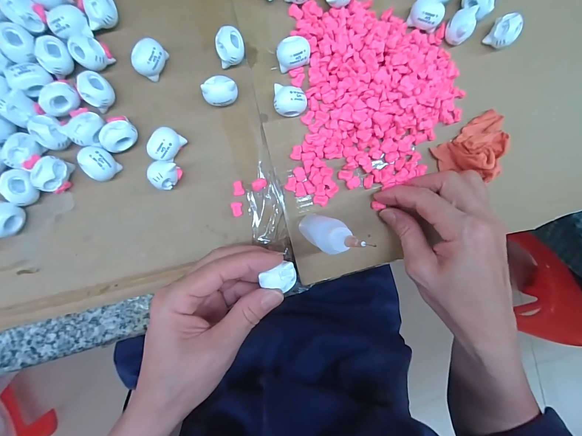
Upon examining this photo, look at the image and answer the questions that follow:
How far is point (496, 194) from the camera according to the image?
470mm

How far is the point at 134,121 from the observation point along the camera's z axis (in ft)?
0.746

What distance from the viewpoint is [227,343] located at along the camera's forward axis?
7.09 inches

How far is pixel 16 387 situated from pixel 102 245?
0.964m

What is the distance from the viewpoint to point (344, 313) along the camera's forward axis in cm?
39.2

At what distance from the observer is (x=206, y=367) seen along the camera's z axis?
17.4 cm

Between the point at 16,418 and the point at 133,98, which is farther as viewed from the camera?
the point at 16,418

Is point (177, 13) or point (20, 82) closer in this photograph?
point (20, 82)

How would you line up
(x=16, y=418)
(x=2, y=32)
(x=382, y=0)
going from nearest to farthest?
(x=2, y=32)
(x=382, y=0)
(x=16, y=418)

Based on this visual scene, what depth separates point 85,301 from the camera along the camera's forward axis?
22.9 centimetres

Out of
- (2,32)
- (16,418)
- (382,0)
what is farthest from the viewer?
(16,418)

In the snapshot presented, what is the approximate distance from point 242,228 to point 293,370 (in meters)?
0.177

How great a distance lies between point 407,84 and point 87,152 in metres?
0.245

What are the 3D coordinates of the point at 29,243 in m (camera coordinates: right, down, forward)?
(-0.202, 0.020, 0.225)

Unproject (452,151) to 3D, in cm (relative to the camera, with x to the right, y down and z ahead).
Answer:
(13.8, -5.7, 24.9)

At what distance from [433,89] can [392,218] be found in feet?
0.358

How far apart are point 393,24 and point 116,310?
1.070 feet

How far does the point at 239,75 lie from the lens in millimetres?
235

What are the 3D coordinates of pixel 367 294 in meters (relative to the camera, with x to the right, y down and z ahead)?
(0.109, 0.109, 0.415)

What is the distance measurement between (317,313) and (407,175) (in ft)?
0.754

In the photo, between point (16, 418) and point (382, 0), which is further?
point (16, 418)

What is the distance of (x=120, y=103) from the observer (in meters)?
0.229

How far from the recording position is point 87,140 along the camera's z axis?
0.212m
